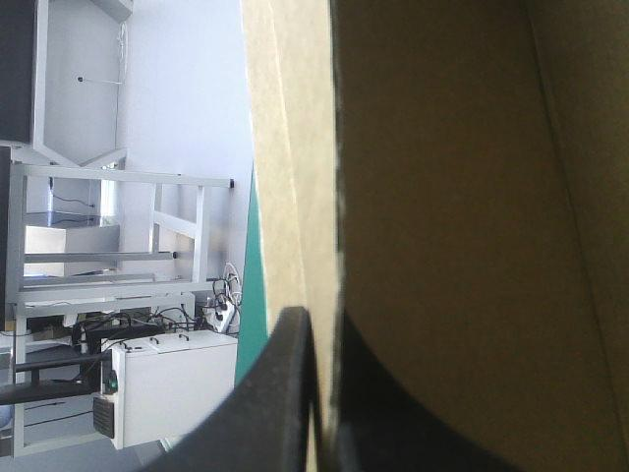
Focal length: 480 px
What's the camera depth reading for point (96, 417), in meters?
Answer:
Its depth is about 2.34 m.
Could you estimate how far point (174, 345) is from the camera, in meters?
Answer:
About 2.35 m.
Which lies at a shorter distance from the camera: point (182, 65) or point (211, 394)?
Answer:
Point (211, 394) is nearer.
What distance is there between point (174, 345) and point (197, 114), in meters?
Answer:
About 1.36 m apart.
